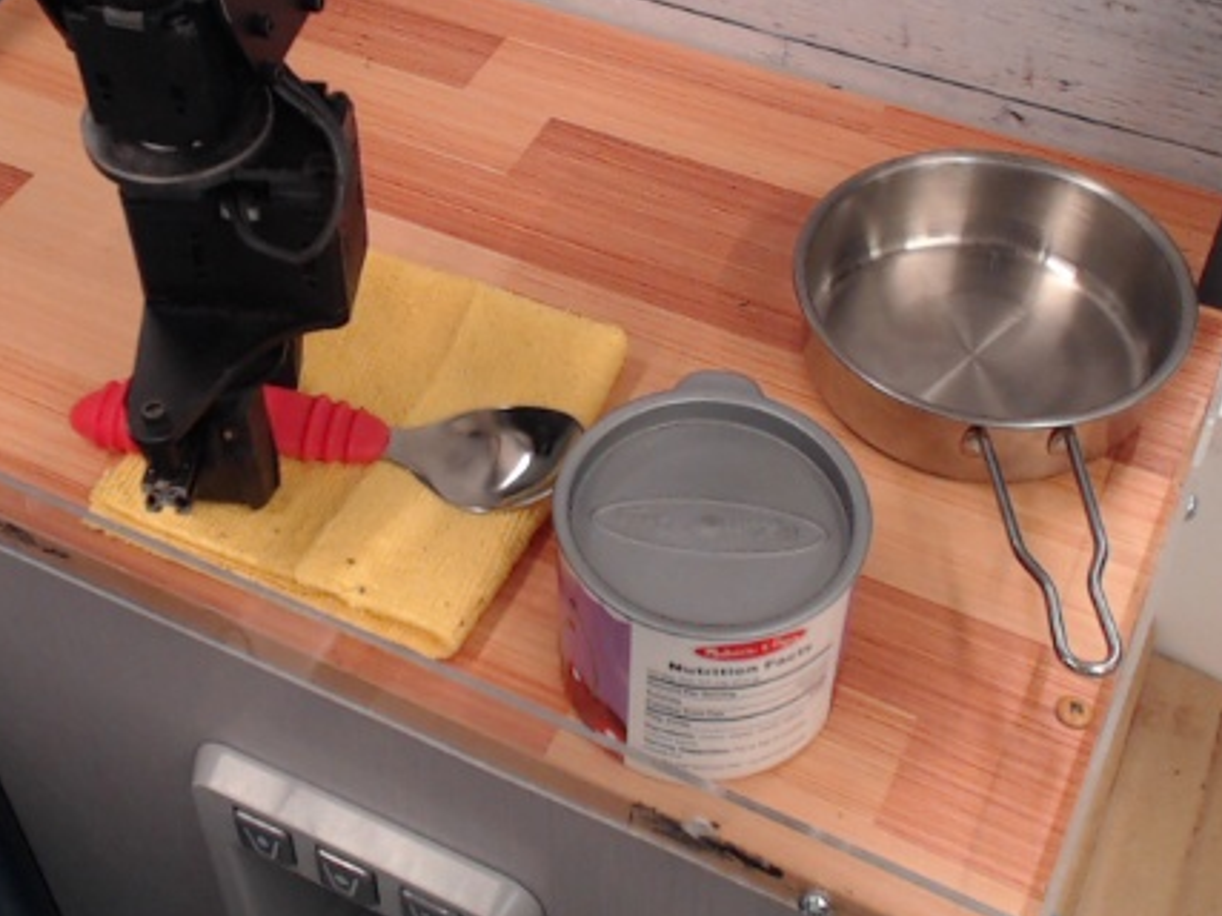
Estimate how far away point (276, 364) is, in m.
0.453
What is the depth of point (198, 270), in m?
0.379
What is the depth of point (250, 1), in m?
0.335
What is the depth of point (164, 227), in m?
0.370
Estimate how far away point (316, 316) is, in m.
0.385
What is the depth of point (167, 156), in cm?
35.5
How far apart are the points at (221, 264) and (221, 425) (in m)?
0.038
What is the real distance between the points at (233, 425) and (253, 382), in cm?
1.2
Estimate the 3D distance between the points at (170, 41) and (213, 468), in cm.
12.3
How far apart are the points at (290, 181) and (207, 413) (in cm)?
6.2
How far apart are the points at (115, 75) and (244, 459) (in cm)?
9.8
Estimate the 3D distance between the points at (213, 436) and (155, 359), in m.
0.026
